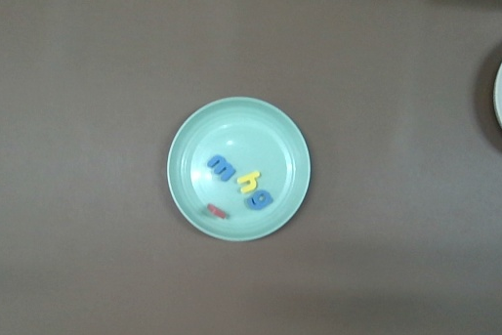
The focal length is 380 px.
- width across the green plate: 200 mm
- the green plate z-depth: 547 mm
